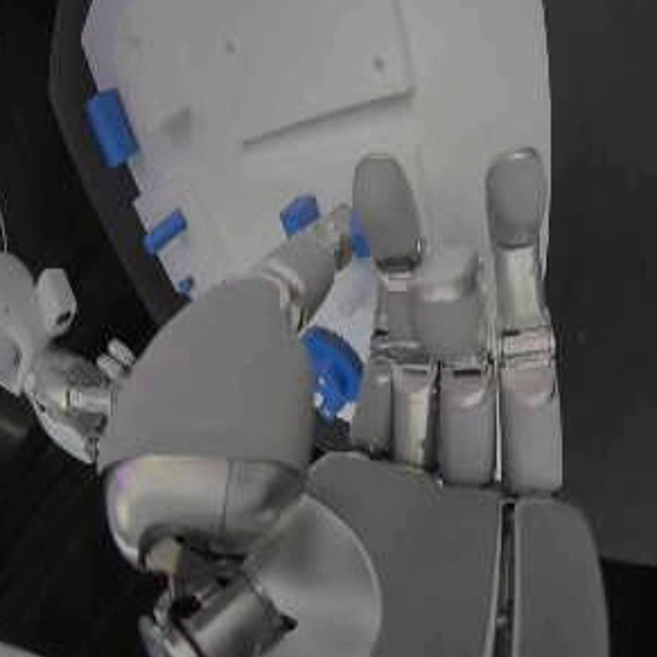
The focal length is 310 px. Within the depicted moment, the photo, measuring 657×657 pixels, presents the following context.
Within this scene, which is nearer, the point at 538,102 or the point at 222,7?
the point at 538,102

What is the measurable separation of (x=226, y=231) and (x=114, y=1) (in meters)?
0.19

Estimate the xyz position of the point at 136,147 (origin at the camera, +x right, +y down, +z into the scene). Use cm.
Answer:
(-18.8, -13.4, 24.3)

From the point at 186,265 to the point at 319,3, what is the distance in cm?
25.5

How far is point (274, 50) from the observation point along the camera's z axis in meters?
0.11

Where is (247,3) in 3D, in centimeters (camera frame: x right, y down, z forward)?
(-3.8, -11.5, 10.4)

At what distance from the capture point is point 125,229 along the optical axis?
1.464ft

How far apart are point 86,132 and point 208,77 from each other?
0.38 m

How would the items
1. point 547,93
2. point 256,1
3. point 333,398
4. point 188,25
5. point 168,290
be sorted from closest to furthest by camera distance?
point 547,93
point 256,1
point 188,25
point 333,398
point 168,290

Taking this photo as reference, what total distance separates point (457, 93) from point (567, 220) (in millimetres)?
61

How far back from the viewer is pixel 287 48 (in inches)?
4.25

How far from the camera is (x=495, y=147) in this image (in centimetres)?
9.7

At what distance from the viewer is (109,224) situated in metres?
0.50

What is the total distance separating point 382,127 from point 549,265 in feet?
0.29

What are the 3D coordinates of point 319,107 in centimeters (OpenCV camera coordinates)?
(-0.4, -7.5, 11.8)

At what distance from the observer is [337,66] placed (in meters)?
0.10

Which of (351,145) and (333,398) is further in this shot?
(333,398)

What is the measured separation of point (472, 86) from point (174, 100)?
0.17 metres

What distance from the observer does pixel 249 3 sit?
10.3 centimetres

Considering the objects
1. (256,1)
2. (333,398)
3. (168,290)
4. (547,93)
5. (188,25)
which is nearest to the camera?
(547,93)

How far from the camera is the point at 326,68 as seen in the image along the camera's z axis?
105 millimetres

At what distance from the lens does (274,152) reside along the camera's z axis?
0.516ft

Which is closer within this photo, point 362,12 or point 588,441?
point 362,12
